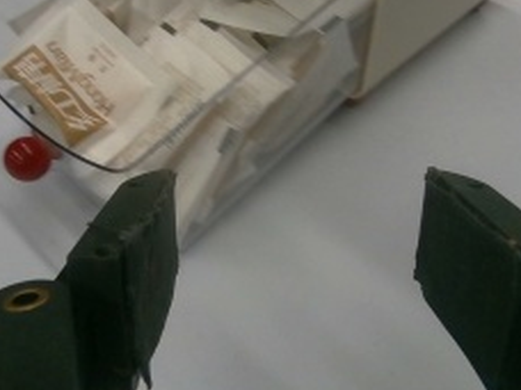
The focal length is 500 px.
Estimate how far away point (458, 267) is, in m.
0.084
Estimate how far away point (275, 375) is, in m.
0.163
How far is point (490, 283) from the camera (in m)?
0.076
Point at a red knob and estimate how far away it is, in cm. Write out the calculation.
Location: (26, 153)
Opposite edges: (28, 137), (28, 181)
Size in pixels = 181 - 137 = 44 px
Real size: about 1.6 cm
Distance = focal length * real size / size in pixels = 500 * 1.6 / 44 = 18.2 cm
